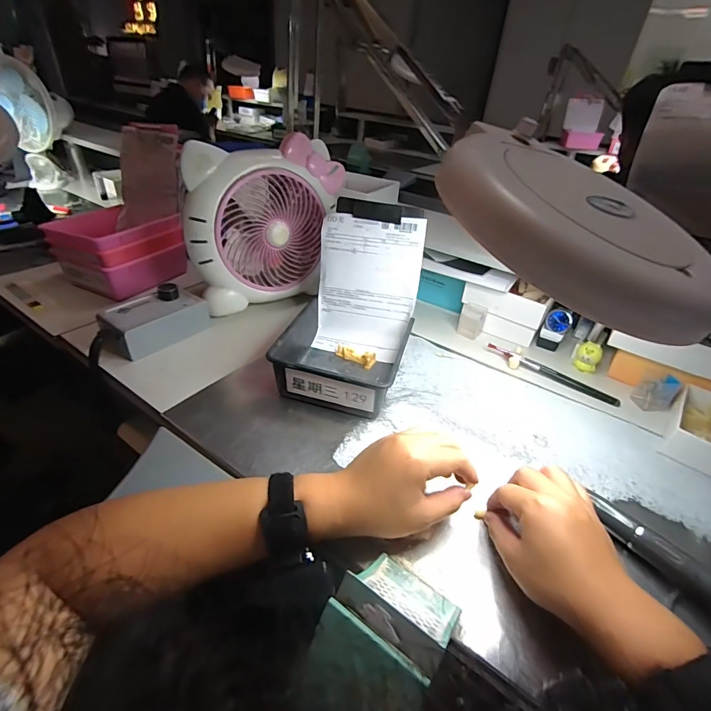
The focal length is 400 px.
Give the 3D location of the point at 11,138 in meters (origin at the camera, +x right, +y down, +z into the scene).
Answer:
(-0.833, -0.526, 0.962)

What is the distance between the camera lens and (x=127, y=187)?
0.795 metres

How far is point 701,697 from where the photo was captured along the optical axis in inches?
9.13

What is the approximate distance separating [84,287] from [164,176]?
0.256 metres

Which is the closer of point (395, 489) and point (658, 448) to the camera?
point (395, 489)

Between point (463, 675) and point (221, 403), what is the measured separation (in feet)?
1.233

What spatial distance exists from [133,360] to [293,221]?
32.7cm

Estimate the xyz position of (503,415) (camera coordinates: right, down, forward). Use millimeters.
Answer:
(194, 78, 519)

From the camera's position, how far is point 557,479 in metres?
0.359

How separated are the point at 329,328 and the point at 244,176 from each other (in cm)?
25.6

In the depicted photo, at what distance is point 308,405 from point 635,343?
1.546 ft

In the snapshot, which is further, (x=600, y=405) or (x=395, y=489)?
(x=600, y=405)

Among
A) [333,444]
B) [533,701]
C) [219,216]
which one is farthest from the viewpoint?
[219,216]

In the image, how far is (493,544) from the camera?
1.185 ft

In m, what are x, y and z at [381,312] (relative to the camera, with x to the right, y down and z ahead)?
(0.039, -0.064, 0.591)

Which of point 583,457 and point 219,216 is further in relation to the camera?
point 219,216

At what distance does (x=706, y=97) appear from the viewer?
50.8 cm

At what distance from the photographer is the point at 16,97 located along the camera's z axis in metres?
1.096

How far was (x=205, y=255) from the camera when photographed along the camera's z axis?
1.995ft

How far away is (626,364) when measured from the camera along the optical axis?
1.938ft

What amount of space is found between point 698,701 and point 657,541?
14.7 cm

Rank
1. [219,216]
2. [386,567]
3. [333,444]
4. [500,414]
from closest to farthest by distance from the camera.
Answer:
[386,567]
[333,444]
[500,414]
[219,216]

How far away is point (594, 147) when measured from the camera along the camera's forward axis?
178.6cm
